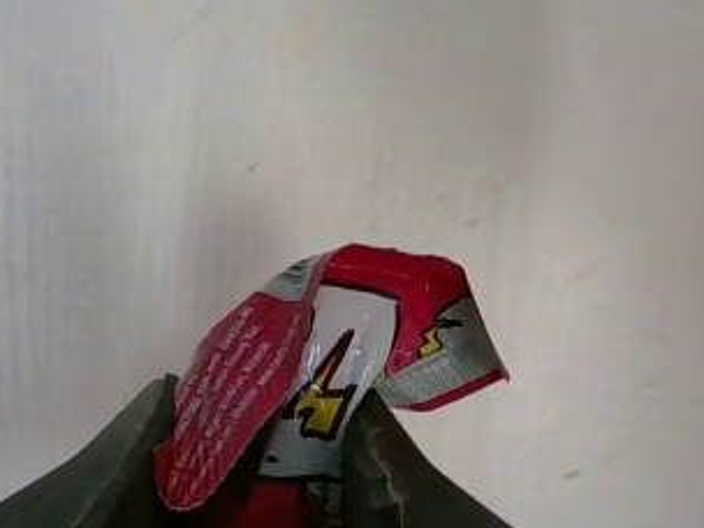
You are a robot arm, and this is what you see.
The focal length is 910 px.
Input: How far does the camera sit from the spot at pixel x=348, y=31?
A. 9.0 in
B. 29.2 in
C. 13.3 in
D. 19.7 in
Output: A
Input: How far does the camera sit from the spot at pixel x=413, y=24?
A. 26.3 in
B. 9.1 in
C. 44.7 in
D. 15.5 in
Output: B
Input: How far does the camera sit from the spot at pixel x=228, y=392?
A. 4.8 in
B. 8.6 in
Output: A
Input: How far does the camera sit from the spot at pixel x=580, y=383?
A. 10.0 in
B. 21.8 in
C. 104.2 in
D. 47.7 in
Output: A
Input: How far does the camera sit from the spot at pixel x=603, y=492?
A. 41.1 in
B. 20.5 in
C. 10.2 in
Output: C
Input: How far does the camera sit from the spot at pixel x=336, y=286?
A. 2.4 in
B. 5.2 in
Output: B
